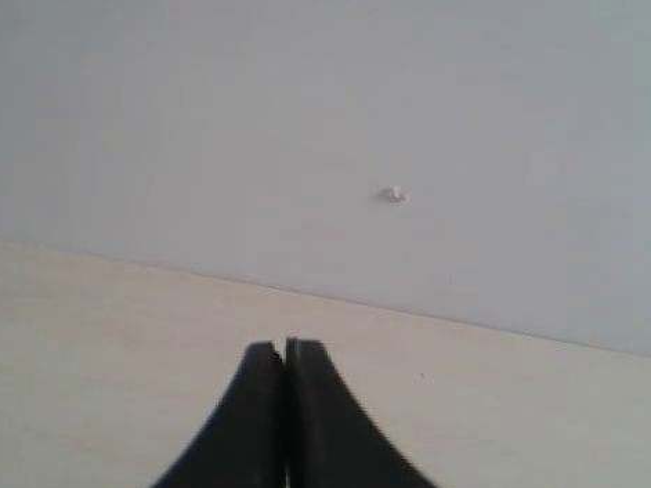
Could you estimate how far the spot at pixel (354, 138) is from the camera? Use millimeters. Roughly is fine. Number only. 640
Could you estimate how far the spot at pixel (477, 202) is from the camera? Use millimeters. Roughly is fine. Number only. 685
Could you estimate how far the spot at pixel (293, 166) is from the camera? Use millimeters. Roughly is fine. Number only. 646
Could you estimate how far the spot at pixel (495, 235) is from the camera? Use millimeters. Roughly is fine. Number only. 704
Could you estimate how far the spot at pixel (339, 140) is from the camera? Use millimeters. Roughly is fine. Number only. 639
